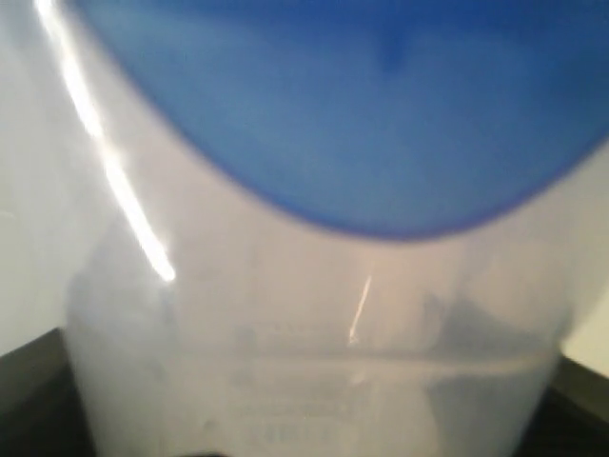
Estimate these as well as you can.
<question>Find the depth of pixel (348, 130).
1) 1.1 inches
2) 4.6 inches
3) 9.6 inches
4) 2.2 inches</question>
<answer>3) 9.6 inches</answer>
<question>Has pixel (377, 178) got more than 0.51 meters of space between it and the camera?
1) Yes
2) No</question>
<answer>2) No</answer>
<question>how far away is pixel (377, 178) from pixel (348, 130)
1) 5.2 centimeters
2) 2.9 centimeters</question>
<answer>2) 2.9 centimeters</answer>
